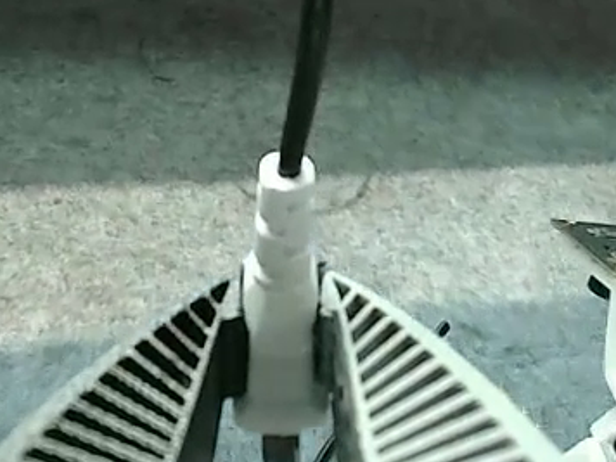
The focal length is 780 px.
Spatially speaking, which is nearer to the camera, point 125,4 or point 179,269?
point 179,269

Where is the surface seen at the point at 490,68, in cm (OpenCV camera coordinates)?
(12.4, -11.1, 52.7)

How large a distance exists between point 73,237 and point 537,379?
22.1 cm

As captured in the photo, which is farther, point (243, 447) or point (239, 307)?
point (243, 447)

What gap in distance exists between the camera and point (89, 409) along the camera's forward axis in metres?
0.095

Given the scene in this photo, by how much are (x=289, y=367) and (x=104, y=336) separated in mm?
197

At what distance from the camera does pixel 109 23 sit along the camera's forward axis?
1.390ft

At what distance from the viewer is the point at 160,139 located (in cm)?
38.5

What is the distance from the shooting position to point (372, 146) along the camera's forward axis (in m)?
0.436

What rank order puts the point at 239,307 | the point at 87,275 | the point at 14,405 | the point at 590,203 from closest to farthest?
the point at 239,307 < the point at 14,405 < the point at 87,275 < the point at 590,203

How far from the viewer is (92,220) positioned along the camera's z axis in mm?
341

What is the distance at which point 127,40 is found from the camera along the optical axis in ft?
1.380

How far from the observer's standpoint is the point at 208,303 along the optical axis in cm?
12.2

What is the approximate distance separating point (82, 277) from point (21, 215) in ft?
0.130

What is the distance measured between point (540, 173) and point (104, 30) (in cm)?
26.8

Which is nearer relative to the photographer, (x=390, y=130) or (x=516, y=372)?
(x=516, y=372)

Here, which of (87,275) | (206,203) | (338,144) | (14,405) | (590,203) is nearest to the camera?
(14,405)

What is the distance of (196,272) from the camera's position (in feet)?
1.126

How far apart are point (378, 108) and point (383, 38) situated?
7.1cm

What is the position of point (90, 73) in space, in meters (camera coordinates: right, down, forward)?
(-0.112, -0.081, 0.396)

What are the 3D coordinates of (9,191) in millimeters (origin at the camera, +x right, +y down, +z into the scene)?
(-129, -17, 336)

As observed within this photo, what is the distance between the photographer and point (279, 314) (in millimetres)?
124

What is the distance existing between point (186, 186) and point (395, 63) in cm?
18.7
